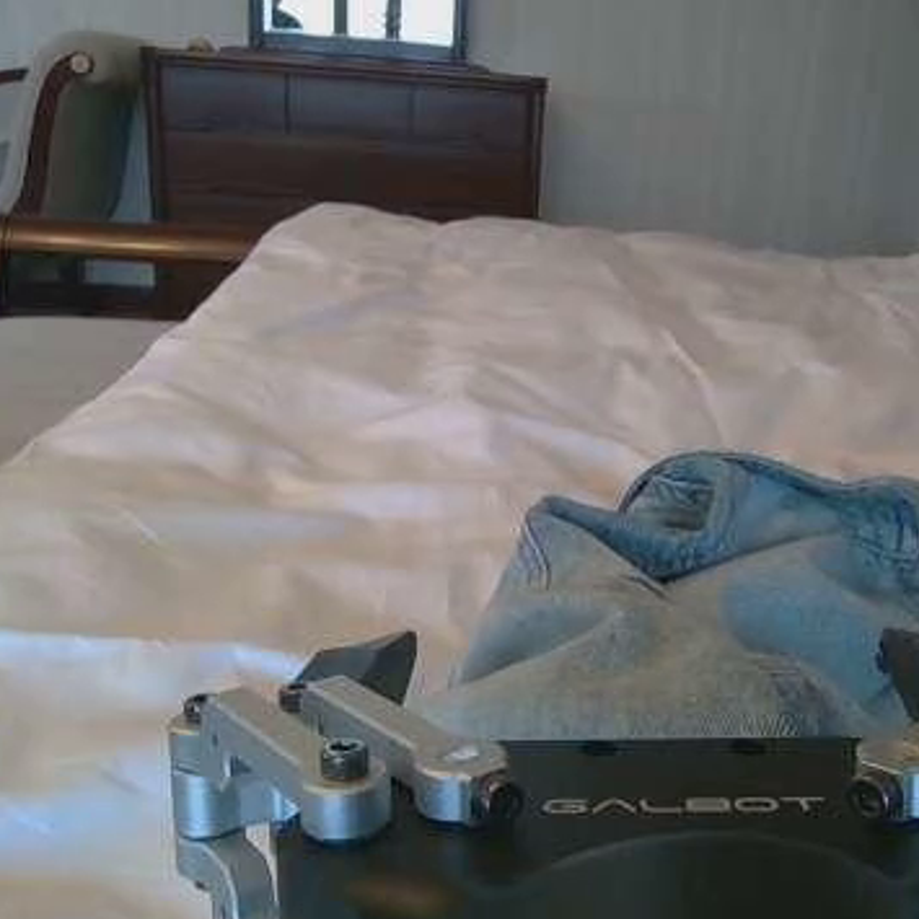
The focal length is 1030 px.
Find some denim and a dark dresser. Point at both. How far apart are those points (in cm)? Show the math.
Denim: pixel (723, 604), depth ~ 37.9 cm
Dark dresser: pixel (262, 133), depth ~ 297.0 cm
Difference across the image ~ 135.7 cm
Depth difference = 297.0 - 37.9 = 259.1 cm
Distance = sqrt(difference across the image**2 + depth difference**2) = sqrt(135.7**2 + 259.1**2) = 292.5 cm
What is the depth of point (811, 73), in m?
3.650
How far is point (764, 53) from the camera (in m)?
3.600
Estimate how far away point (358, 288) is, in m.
1.082
